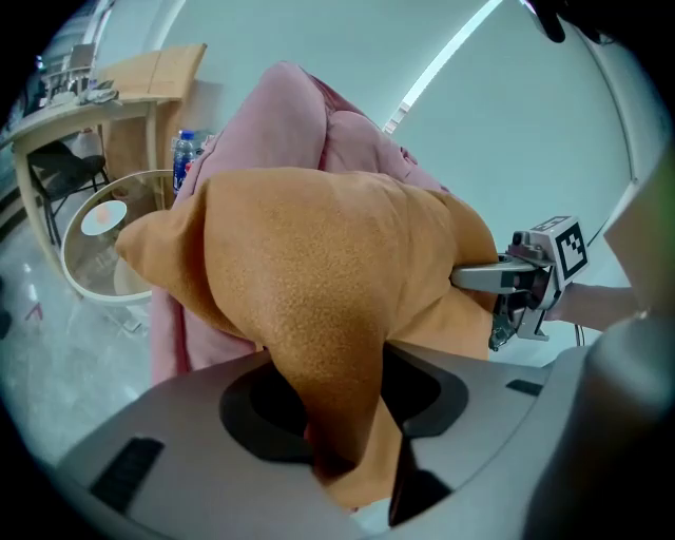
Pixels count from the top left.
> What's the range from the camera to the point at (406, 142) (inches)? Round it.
Approx. 20 in
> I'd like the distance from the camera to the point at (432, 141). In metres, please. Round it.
Approx. 0.49 m
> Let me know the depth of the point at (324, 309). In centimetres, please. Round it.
Approx. 6 cm
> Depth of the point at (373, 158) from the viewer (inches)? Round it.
Approx. 10 in
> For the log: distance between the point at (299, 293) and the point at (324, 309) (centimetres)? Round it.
Approx. 1 cm
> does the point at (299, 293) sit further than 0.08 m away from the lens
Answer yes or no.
No
